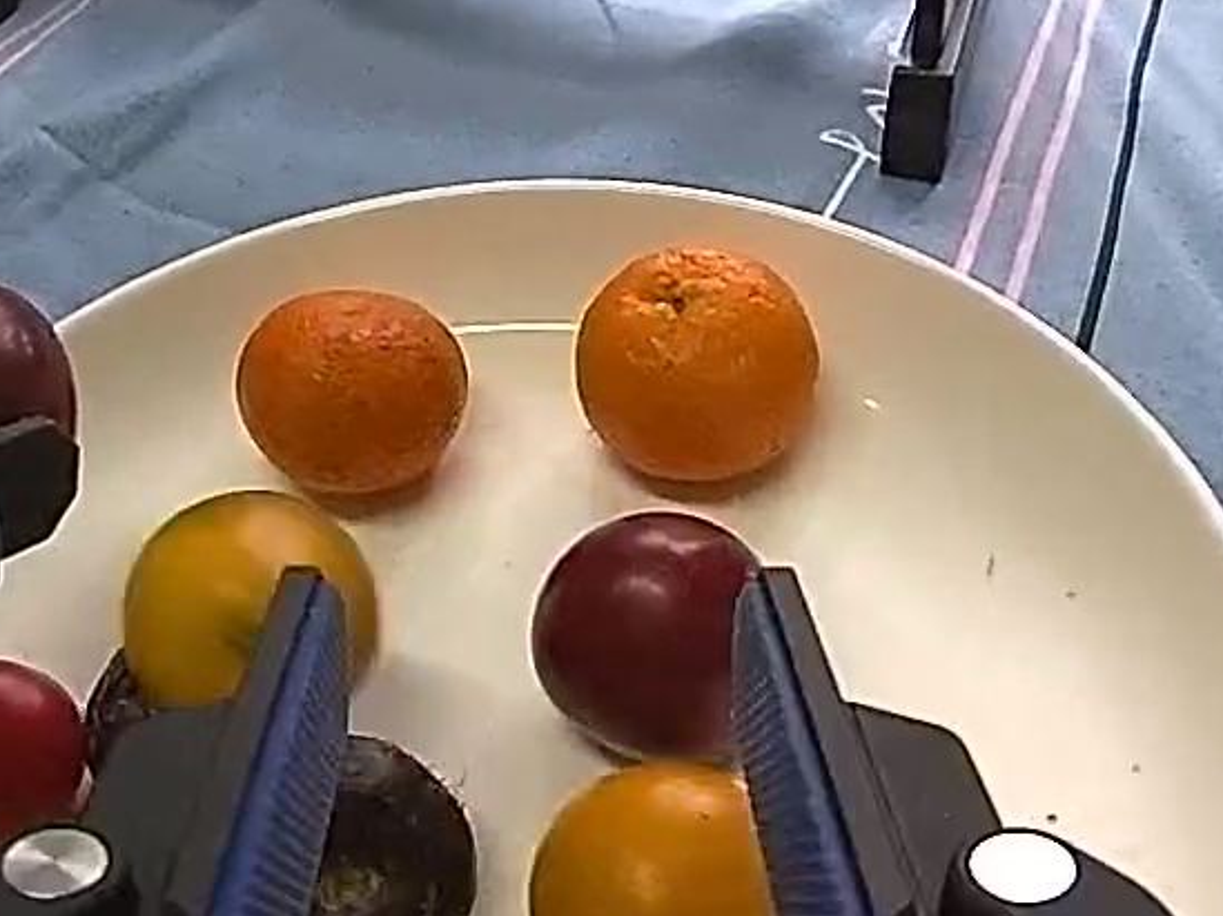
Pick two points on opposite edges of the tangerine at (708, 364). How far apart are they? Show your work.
Real size ≈ 4.5 cm
Edges: (575, 364), (818, 364)
Size in pixels = 818 - 575 = 243 px
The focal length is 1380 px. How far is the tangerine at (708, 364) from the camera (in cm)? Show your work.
Depth = focal length · real size / size in pixels = 1380 · 4.5 / 243 = 25.6 cm
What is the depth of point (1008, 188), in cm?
34.0
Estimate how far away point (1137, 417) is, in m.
0.226
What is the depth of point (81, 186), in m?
0.374
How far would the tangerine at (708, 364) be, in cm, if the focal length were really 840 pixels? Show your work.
Depth = focal length · real size / size in pixels = 840 · 4.5 / 243 = 15.6 cm
